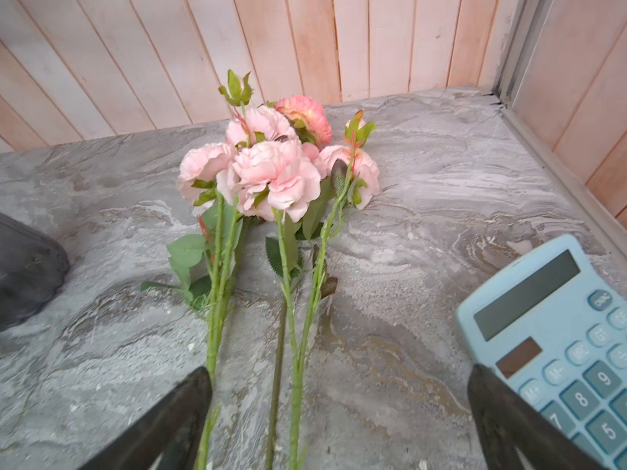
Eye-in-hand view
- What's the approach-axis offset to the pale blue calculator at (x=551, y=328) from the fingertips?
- 7 cm
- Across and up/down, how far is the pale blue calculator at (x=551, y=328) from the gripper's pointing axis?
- 15 cm to the right; 5 cm down
